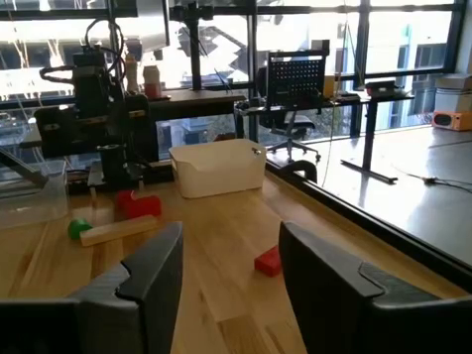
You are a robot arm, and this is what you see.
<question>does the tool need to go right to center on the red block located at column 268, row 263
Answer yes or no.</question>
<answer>yes</answer>
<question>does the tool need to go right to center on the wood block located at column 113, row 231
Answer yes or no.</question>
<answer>no</answer>
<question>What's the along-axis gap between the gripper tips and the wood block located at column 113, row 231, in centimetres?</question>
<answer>36.0 cm</answer>
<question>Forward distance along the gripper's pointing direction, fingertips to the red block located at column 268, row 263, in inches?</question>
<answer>9.8 in</answer>
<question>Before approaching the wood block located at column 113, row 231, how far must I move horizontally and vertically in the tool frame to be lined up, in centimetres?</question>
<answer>15.8 cm to the left, 20.5 cm down</answer>
